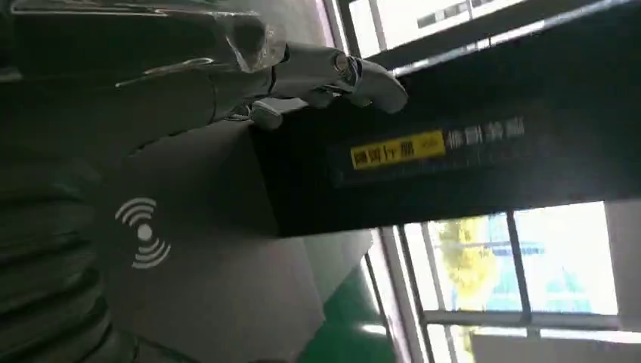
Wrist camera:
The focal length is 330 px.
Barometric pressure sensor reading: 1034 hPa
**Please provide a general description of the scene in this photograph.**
A dark robotic hand with jointed fingers extends from the left, close to a dark, flat-sided object that bears printed markings. Bright windows with pale frames are visible on the right, and a green surface appears near the bottom. The view appears tilted and somewhat blurred.

**is the camera less than 70 centimeters away from pixel (x=256, y=249)**
yes

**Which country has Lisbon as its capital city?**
Portugal

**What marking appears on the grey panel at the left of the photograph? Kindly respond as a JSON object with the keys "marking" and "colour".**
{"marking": "a dot with curved wave lines on two opposite sides", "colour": "white"}

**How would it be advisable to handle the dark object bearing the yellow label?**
Gently, without scraping the label.

**Which is closer: pixel (x=316, y=322), the point near (x=453, y=144)?**
point near (x=453, y=144)

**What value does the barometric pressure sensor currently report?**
1034 hPa

**So how far away from us is pixel (x=276, y=252) in this picture? In centimetres, please. Leave out the unit.**
41.9

